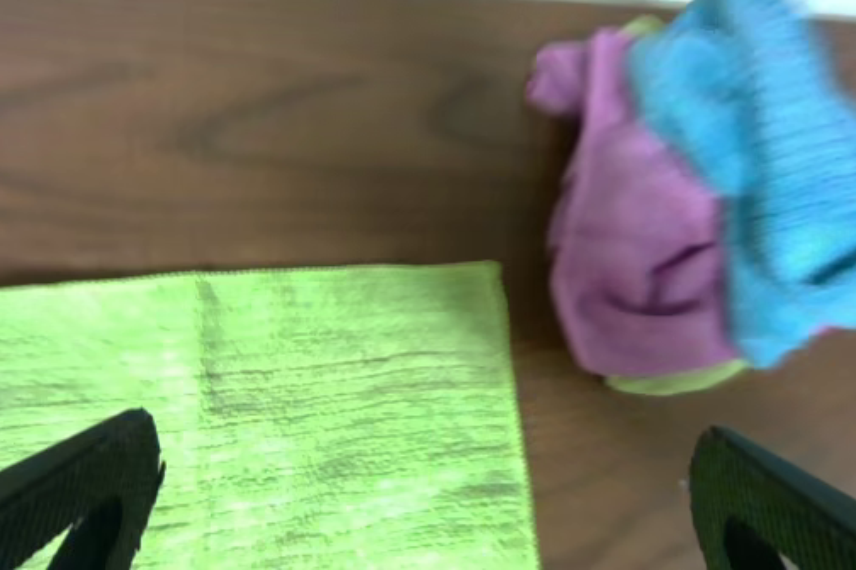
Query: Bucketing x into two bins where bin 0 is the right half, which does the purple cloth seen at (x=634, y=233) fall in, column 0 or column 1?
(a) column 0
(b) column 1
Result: a
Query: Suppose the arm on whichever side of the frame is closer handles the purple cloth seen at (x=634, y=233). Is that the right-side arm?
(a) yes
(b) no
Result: a
